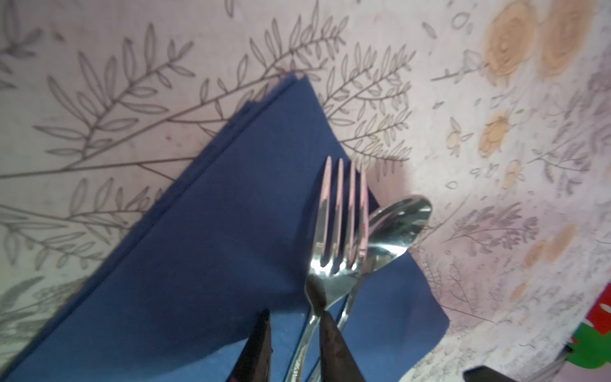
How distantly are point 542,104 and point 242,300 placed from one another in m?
0.181

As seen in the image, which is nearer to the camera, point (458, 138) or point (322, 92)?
point (322, 92)

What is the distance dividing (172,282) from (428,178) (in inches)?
4.65

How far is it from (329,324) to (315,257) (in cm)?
2.5

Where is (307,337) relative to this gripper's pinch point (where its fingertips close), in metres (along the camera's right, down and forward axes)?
(0.006, 0.012, 0.012)

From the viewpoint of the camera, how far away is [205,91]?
6.1 cm

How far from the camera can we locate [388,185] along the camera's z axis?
97 millimetres

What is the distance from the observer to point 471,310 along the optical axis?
0.176 metres

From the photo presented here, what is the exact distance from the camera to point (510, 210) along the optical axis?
0.470ft

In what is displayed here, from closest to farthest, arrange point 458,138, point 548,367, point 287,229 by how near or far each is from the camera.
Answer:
point 287,229 → point 458,138 → point 548,367

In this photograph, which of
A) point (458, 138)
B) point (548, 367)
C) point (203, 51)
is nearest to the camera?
point (203, 51)

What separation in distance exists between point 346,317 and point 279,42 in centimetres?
11.7

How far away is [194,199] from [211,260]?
0.022 meters

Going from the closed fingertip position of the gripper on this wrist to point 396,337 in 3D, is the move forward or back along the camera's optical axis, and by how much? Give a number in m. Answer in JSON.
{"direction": "forward", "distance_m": 0.046}

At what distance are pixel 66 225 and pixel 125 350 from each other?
4.6 cm

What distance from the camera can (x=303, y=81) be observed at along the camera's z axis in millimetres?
67

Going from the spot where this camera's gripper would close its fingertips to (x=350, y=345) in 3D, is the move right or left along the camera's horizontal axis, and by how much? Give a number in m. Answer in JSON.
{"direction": "right", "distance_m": 0.033}

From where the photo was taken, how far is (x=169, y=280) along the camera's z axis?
73 millimetres

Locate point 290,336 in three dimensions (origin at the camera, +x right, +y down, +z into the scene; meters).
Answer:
(-0.003, 0.062, 0.103)

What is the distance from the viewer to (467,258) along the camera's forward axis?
0.145 metres

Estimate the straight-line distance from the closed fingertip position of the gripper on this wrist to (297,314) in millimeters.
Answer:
6

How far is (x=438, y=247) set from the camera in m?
0.128

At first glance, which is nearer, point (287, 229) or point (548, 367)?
point (287, 229)

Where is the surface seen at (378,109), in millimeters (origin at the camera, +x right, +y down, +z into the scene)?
(32, -33, 83)

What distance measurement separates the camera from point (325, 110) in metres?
0.075

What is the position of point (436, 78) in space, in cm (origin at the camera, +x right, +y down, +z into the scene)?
(5.7, -4.7, 8.7)
